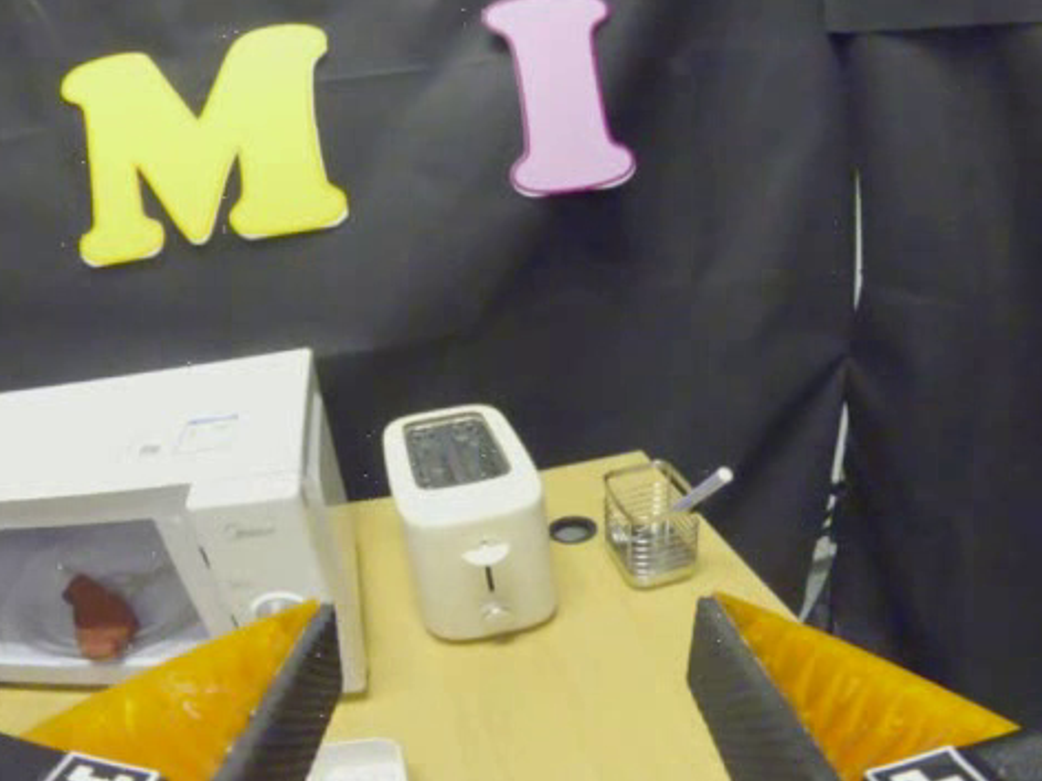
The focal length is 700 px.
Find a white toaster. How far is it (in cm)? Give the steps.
Pixel: (464, 473)
Opposite edges: (404, 537), (543, 503)
Size in the image = √((543 − 404)² + (537 − 503)²) = 143 px
Actual size ≈ 11.9 cm
Depth = focal length × actual size / size in the image = 700 × 11.9 / 143 = 58.3 cm
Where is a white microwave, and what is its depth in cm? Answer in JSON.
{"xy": [151, 484], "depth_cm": 44.3}
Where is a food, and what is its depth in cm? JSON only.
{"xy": [100, 612], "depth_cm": 54.7}
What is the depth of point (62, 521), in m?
0.431
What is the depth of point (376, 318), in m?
0.907
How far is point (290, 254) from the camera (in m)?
0.882
